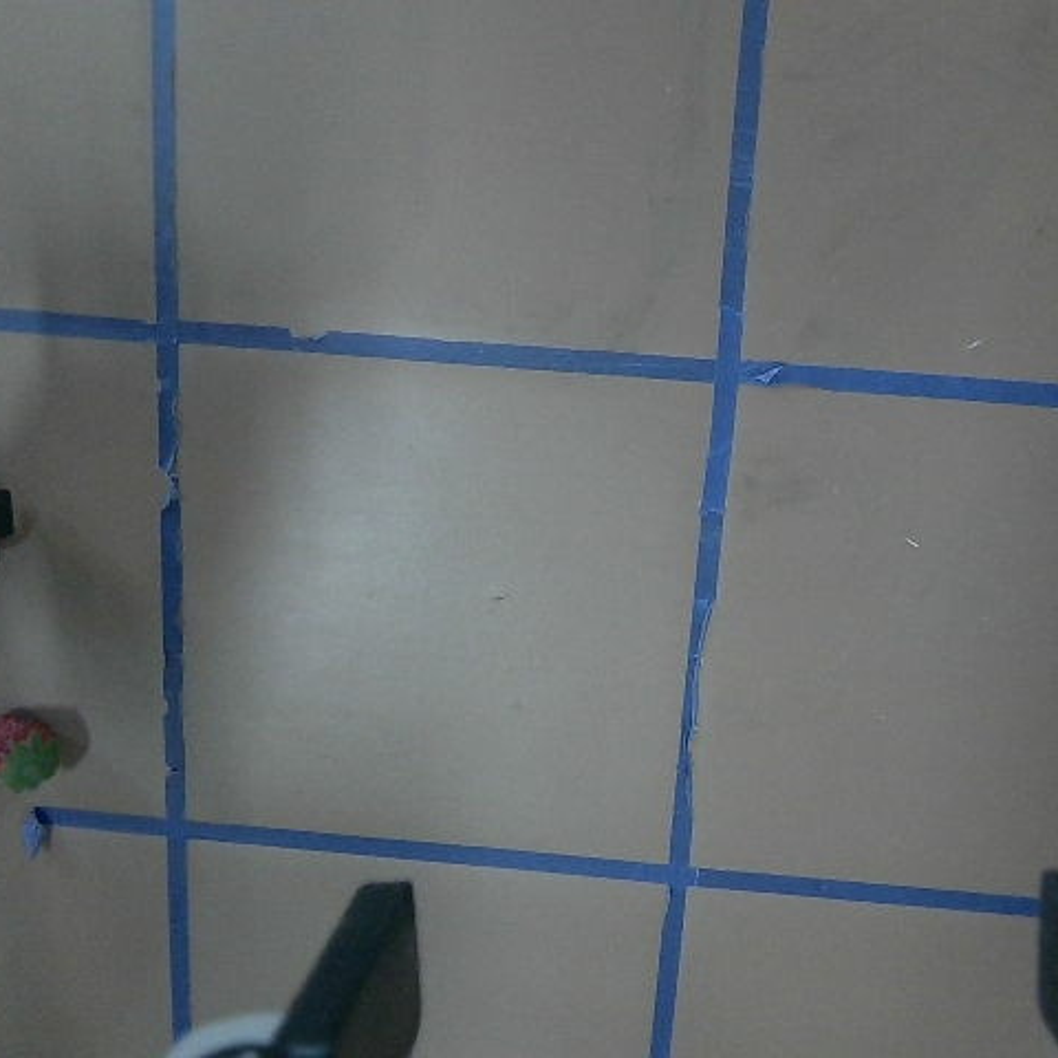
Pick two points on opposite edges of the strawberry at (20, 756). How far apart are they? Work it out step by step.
Real size ~ 3.4 cm
Opposite edges: (20, 715), (20, 790)
Apparent size = 790 - 715 = 75 px
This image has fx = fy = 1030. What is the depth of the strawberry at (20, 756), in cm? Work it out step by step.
Distance = focal length * real size / apparent size = 1030 * 3.4 / 75 = 46.7 cm
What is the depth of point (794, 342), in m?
0.433
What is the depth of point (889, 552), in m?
0.450
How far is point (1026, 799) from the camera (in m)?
0.472
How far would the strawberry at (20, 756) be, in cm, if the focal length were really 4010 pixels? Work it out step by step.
Distance = focal length * real size / apparent size = 4010 * 3.4 / 75 = 181.8 cm
